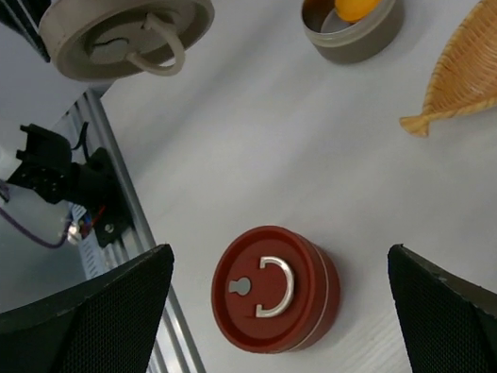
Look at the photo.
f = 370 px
I need to move sideways to line up with the beige lid located at [121, 24], and the move is 0.099 m to the left.
The approach depth from the fingertips to the beige lid located at [121, 24] is about 0.149 m.
